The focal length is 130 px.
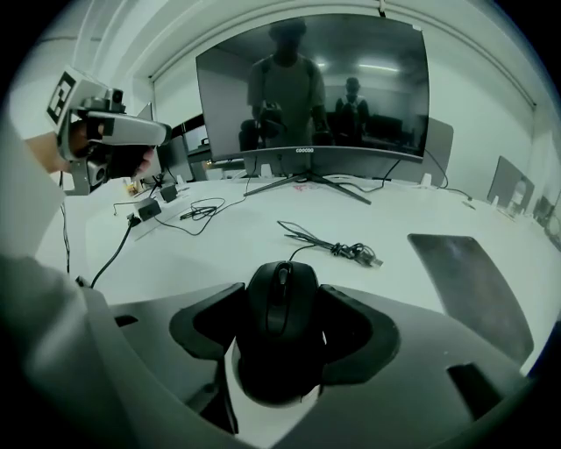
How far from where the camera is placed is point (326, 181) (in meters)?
0.372

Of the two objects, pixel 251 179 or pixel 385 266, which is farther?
pixel 251 179

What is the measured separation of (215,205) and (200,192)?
20.4 cm

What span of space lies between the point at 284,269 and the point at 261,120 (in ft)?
1.207

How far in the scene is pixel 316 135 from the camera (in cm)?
28.5

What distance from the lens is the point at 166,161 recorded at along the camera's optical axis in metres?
0.626

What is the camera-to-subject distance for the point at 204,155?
0.945 m

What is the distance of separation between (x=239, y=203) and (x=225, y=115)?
0.890ft

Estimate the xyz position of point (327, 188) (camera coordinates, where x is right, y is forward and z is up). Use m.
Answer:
(0.135, 0.370, 0.097)

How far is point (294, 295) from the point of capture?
0.095 m

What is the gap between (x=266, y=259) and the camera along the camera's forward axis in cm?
18.2

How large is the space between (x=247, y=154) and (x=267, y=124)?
10.5 cm

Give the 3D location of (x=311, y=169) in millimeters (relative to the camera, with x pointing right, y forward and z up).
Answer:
(103, 423, 176)

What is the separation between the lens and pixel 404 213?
235mm

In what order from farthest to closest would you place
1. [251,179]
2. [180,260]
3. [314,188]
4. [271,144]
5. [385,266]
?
1. [251,179]
2. [314,188]
3. [271,144]
4. [180,260]
5. [385,266]

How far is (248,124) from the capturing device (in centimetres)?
31.6

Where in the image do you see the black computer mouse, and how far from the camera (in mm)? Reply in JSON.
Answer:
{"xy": [283, 298], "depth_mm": 94}

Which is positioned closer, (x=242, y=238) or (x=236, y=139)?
(x=242, y=238)

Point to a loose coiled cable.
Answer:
[337,247]
